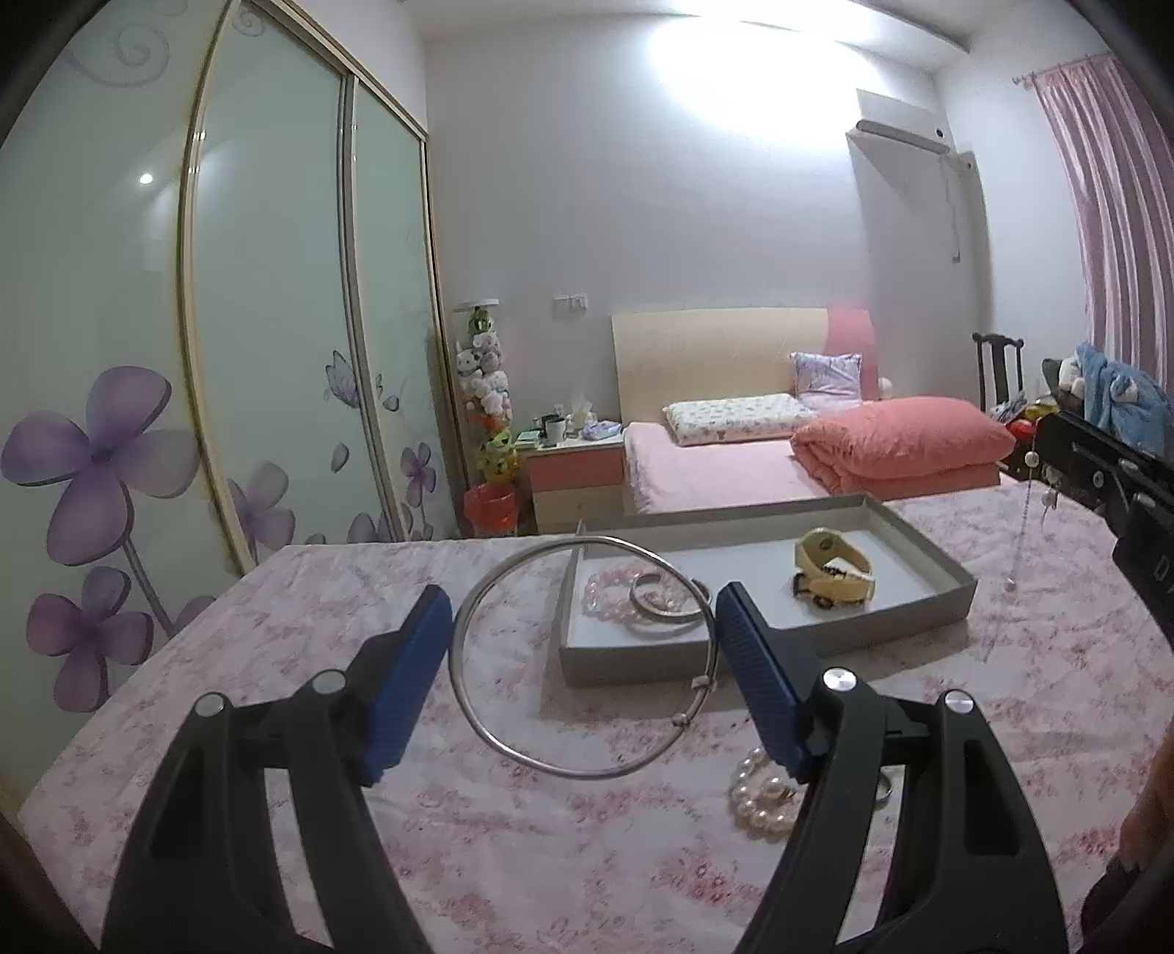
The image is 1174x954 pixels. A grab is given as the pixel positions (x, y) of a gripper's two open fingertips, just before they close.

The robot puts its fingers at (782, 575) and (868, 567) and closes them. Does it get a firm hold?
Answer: Yes

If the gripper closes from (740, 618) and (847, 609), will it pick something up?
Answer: No

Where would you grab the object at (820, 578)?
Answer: [[781, 572], [879, 585]]

